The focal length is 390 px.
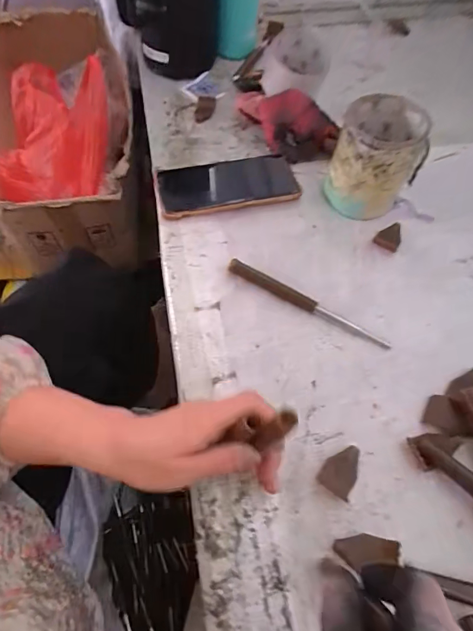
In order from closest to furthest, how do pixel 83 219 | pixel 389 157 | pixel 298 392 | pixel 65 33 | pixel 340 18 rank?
pixel 298 392 → pixel 389 157 → pixel 83 219 → pixel 340 18 → pixel 65 33

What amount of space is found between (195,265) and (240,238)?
0.07m

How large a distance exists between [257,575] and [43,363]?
0.769ft

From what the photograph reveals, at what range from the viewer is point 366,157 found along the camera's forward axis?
393mm

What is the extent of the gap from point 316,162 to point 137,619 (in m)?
0.71

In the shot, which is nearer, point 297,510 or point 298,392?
point 297,510

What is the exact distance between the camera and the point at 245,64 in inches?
23.98

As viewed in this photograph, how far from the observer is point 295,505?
0.972ft

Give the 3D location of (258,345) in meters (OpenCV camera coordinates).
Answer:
(0.021, 0.029, 0.368)

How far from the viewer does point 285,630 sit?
0.827ft

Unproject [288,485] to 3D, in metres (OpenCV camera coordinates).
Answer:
(0.041, 0.135, 0.304)

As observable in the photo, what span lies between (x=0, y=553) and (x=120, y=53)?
81.9cm

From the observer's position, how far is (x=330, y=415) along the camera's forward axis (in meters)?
0.33

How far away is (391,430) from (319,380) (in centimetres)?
7.3

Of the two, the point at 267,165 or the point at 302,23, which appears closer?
the point at 267,165

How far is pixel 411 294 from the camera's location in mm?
404

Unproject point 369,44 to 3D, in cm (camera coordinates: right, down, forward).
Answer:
(22.1, -45.1, 67.4)

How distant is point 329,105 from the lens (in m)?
0.57

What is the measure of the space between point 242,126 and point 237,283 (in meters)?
0.26

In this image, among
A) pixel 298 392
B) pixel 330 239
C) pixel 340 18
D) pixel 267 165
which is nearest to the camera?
pixel 298 392

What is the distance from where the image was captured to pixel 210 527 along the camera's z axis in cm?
28.2

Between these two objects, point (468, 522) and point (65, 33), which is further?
point (65, 33)

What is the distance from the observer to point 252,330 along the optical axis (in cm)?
37.5
